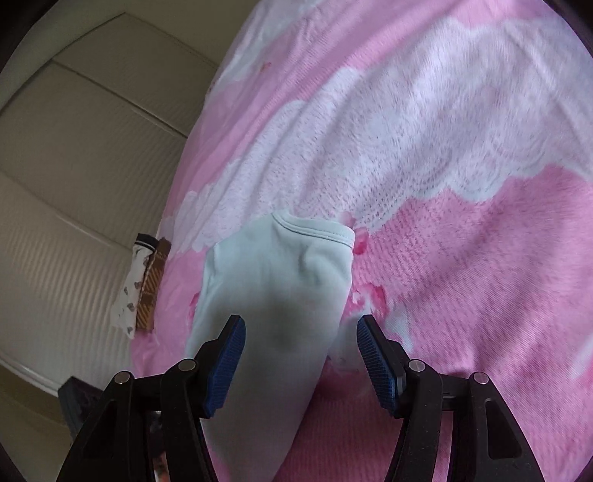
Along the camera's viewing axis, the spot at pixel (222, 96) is 44.9 centimetres out.
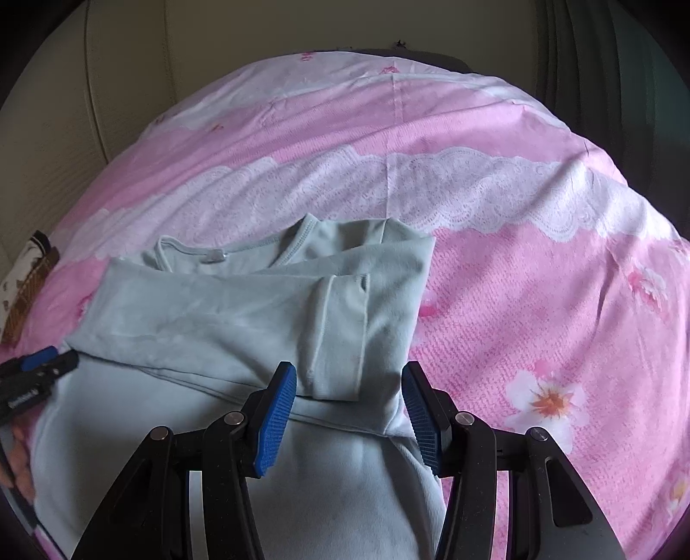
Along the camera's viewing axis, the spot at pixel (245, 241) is 23.3 centimetres out.
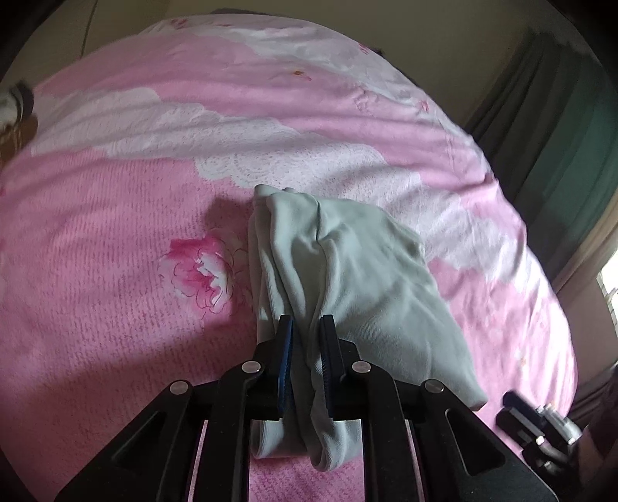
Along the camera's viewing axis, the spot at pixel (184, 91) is 20.8 centimetres out.
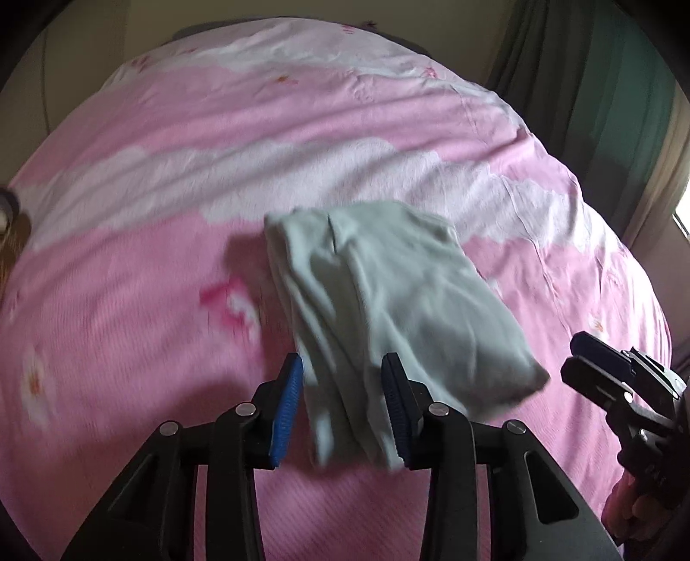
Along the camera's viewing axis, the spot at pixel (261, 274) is 18.3 centimetres out.
